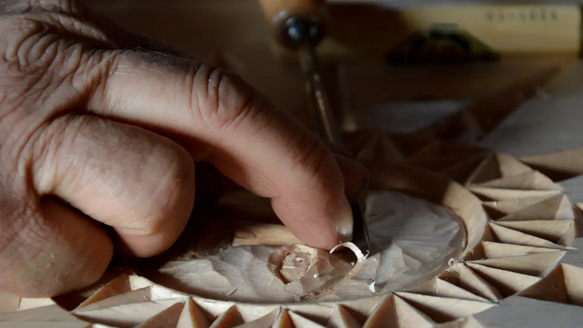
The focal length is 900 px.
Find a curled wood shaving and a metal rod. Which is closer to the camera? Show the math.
Curled wood shaving: pixel (326, 273), depth ≈ 26.4 cm
Metal rod: pixel (318, 95), depth ≈ 34.1 cm
Comparison: 26.4 < 34.1
Closer to the camera: curled wood shaving
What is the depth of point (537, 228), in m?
0.269
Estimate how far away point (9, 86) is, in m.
0.238
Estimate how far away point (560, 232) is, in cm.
26.6
